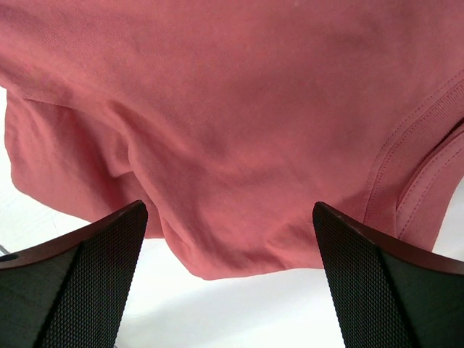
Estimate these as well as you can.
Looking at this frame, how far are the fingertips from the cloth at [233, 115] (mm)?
58 millimeters

